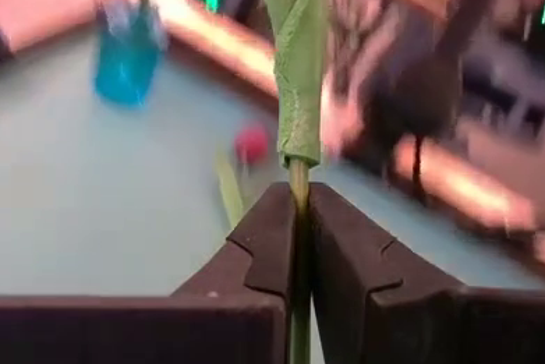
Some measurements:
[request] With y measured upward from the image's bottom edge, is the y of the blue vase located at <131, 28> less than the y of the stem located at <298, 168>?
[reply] No.
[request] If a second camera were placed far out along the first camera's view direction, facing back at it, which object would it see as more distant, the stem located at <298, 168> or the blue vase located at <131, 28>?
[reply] The stem.
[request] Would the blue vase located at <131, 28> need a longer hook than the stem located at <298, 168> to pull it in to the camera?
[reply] Yes.
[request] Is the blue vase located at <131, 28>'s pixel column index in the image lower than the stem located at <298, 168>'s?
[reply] Yes.
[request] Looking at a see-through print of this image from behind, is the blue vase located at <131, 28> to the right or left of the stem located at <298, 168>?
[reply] Right.
